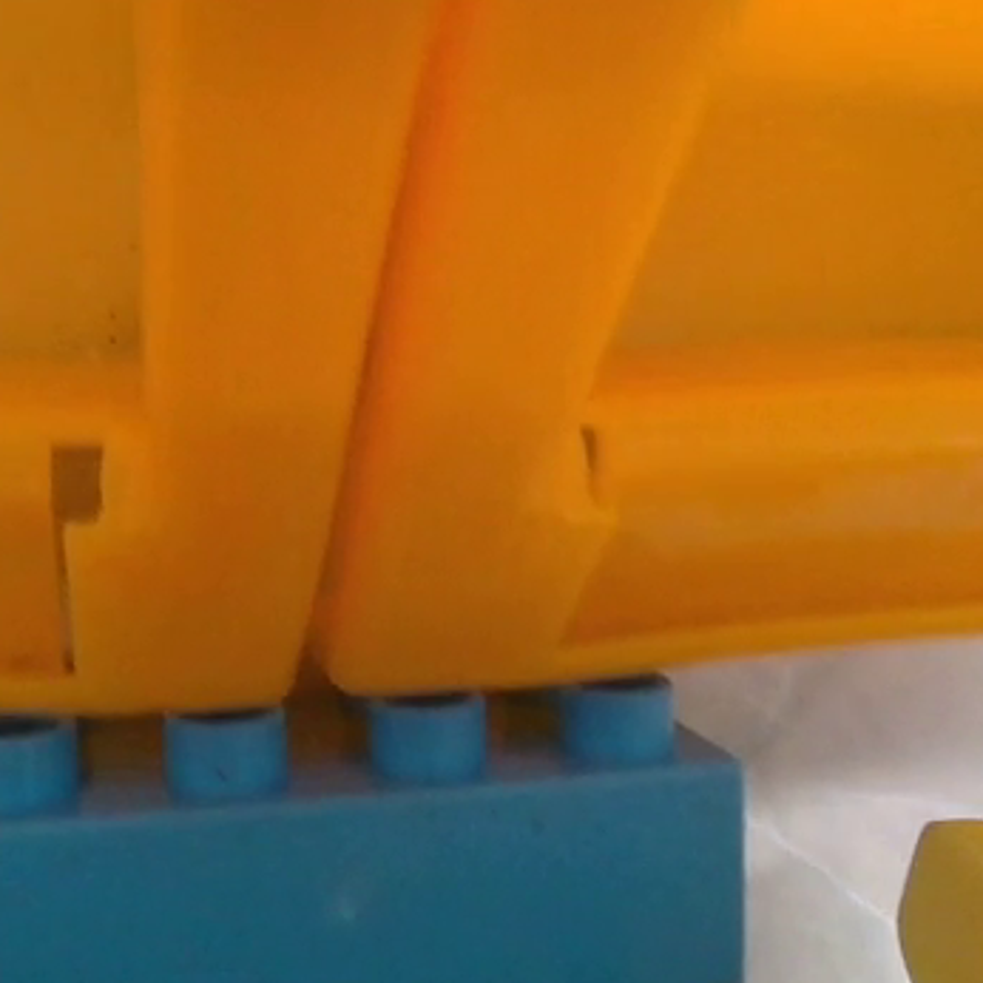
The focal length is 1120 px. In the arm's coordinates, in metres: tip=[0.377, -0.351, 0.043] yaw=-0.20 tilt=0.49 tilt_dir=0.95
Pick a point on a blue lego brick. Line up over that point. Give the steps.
Blue lego brick: at (311, 910)
Where the gripper would land: (359, 883)
Offset right in the image ≈ -0.005 m
Offset up in the image ≈ 0.002 m
Image right, in the arm's axes = (cos(yaw), sin(yaw)) = (cos(-0.20), sin(-0.20)) = (0.980, -0.199)
Image up, in the arm's axes = (-sin(yaw), cos(yaw)) = (0.199, 0.980)
Move = offset right · image right + offset up · image up = -0.005 · (0.980, -0.199) + 0.002 · (0.199, 0.980) = (-0.005, 0.003) m
New position = tip + move = (0.377, -0.351) + (-0.005, 0.003) = (0.372, -0.348) m
Distance to move = √((-0.005)² + 0.003²) = 0.006 m
Lined up before moving (within 0.02 m)? 0.006 < 0.02, so yes
